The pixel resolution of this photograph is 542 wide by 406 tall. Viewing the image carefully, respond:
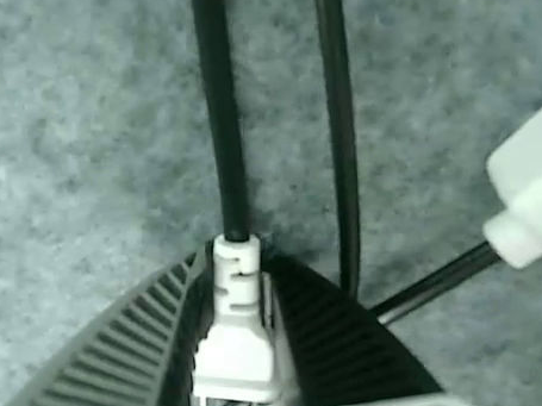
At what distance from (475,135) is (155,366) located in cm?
8.5

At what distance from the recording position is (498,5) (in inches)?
4.29

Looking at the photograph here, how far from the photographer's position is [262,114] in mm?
118

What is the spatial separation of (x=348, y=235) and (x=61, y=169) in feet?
0.217

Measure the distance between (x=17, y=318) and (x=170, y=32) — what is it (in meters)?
0.083

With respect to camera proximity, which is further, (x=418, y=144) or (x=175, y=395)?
(x=418, y=144)

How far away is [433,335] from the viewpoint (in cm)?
14.6

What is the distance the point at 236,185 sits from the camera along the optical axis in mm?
122

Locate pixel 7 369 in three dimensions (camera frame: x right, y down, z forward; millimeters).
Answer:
(-69, 44, 146)

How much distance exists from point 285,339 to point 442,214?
5.4 cm

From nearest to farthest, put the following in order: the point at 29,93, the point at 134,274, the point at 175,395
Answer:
the point at 175,395 < the point at 29,93 < the point at 134,274

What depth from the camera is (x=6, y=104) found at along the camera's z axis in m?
0.114

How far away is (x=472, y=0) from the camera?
108mm

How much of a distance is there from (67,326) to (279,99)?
0.263 feet

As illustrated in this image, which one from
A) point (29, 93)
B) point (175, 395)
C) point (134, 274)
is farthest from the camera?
point (134, 274)

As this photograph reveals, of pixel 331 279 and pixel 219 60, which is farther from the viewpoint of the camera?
pixel 331 279

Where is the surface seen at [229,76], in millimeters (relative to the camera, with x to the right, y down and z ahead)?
(-9, -26, 111)

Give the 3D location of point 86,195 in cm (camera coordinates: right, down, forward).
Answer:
(-4.2, -0.2, 12.4)

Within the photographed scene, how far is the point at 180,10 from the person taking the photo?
0.352 feet

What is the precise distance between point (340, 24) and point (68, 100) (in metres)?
0.059

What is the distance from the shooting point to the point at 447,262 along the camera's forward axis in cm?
13.8

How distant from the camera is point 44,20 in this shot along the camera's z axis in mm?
107

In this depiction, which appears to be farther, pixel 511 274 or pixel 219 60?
pixel 511 274
